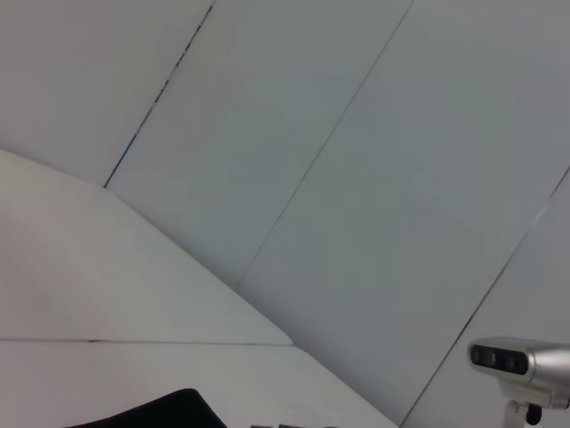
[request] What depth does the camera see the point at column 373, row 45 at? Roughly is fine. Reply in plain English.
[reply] About 0.89 meters.
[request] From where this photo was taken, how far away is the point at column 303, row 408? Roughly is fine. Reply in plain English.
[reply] Roughly 0.62 meters.
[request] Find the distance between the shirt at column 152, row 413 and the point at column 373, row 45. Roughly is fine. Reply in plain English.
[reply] About 0.69 meters apart.
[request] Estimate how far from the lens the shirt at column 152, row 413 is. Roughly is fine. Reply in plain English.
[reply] Maybe 0.41 meters.
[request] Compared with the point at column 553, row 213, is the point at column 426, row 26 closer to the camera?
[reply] nope
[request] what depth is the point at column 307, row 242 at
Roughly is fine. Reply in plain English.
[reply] About 0.88 meters.
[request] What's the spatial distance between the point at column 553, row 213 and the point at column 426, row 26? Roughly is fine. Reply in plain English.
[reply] About 0.35 meters.
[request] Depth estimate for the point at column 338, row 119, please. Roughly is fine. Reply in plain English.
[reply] Roughly 0.89 meters.
